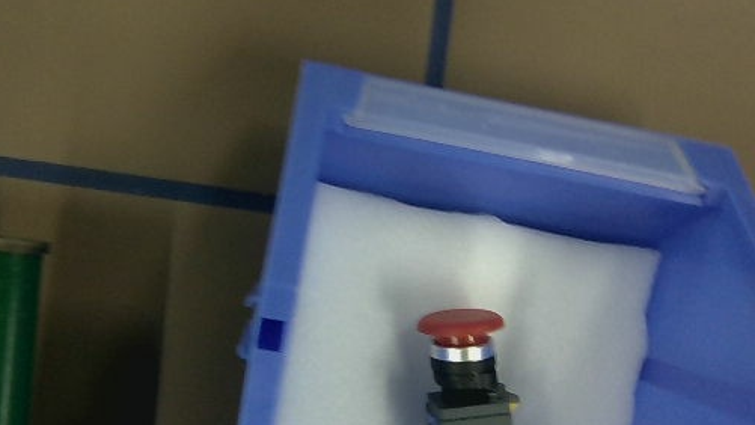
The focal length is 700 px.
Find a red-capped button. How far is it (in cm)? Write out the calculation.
Position in the image: (454, 329)
Opposite edges: (418, 327), (501, 327)
Apparent size = 501 - 418 = 83 px
True size ≈ 3.6 cm
Distance from the camera = focal length × true size / apparent size = 700 × 3.6 / 83 = 30.4 cm
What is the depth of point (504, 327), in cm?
34.0
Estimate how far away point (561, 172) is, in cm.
30.2
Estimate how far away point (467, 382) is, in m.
0.308
